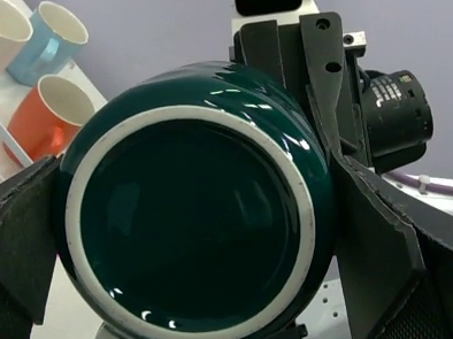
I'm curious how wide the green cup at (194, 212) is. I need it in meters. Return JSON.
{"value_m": 0.077}
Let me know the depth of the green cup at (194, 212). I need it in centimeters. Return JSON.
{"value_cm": 11.7}
